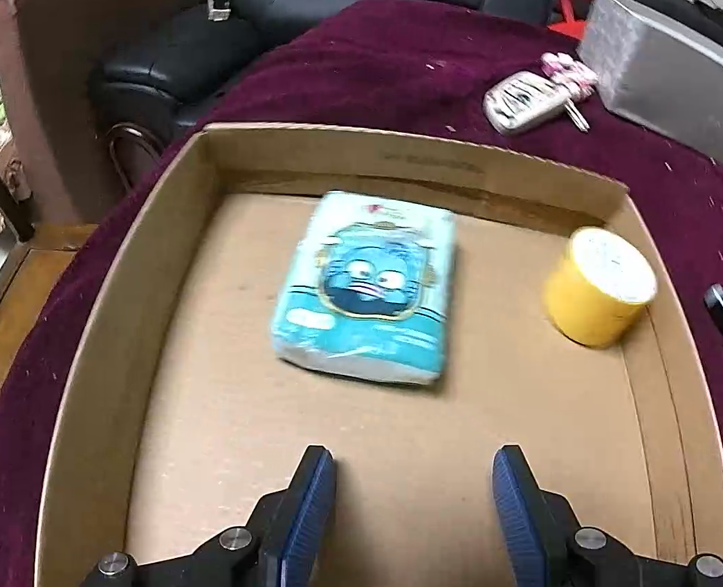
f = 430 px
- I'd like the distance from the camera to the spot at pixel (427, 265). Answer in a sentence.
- The distance between the lens and the spot at pixel (427, 265) is 15 cm.
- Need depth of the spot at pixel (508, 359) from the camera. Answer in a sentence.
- In camera coordinates, the spot at pixel (508, 359) has a depth of 15 cm.
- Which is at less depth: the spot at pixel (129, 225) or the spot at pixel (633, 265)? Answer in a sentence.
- In the depth comparison of the spot at pixel (129, 225) and the spot at pixel (633, 265), the closer one is the spot at pixel (633, 265).
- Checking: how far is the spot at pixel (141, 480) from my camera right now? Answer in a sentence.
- The camera is separated from the spot at pixel (141, 480) by 11 cm.
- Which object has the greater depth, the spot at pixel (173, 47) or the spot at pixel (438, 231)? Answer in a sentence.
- Measured from the camera, the farther of the spot at pixel (173, 47) and the spot at pixel (438, 231) is the spot at pixel (173, 47).
